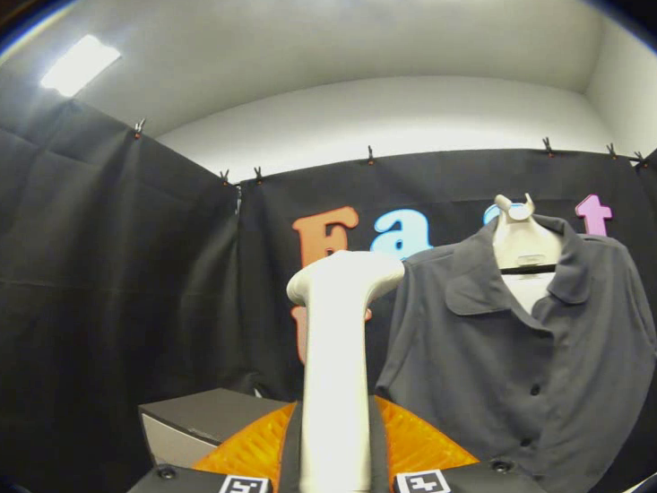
> Nearer to camera: the grey box at (x=203, y=424), or the dark grey button-up shirt at (x=529, y=366)?
dark grey button-up shirt
> Compare the surface at (x=535, y=442) with the surface at (x=287, y=147): which one is closer to the camera?
surface at (x=535, y=442)
> is the surface at (x=226, y=414) nearer to camera compared to the surface at (x=331, y=202)
(yes/no)
Yes
> How far away from the viewer does the surface at (x=310, y=224) sit, in feet?
4.2
> Say the depth of the surface at (x=230, y=229). In feet, please.
4.3
> What's the distance to the surface at (x=255, y=209) from the camera position, in feet?
4.6
